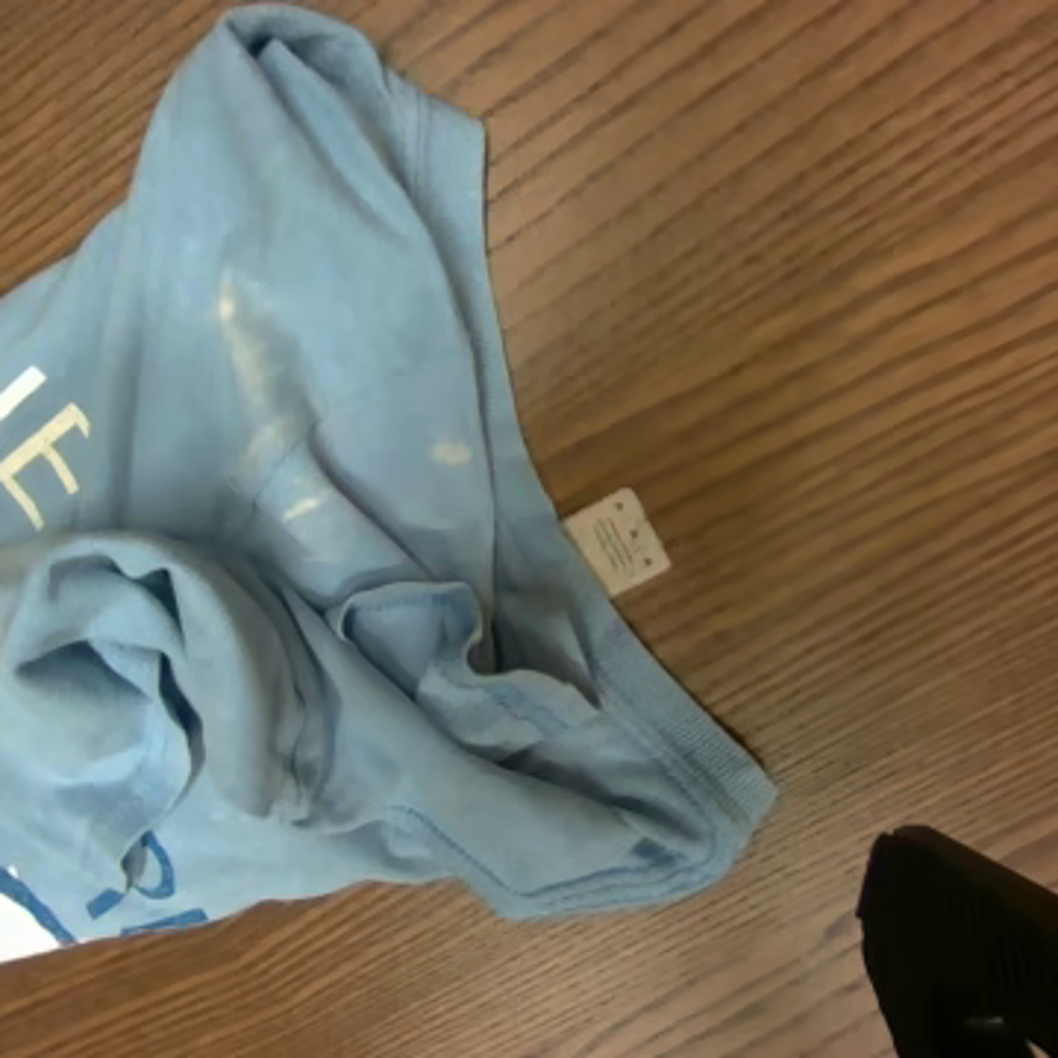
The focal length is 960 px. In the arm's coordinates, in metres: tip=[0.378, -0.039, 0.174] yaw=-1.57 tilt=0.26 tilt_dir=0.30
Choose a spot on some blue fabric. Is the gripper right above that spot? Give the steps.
Blue fabric: at (283, 680)
Where the gripper would land: (468, 545)
Gap right in the picture ≈ -0.045 m
Gap up in the picture ≈ -0.029 m
Picture right, in the arm's axes = (cos(yaw), sin(yaw)) = (cos(-1.57), sin(-1.57)) = (0.001, -1.000)
Picture up, in the arm's axes = (-sin(yaw), cos(yaw)) = (1.000, 0.001)
Move = gap right × picture right + gap up × picture up = -0.045 × (0.001, -1.000) + (-0.029) × (1.000, 0.001) = (-0.029, 0.045) m
New position = tip + move = (0.378, -0.039) + (-0.029, 0.045) = (0.349, 0.006) m
Length of the move = √((-0.029)² + 0.045²) = 0.054 m
Lined up (within 0.02 m)? 0.054 ≥ 0.02, so no
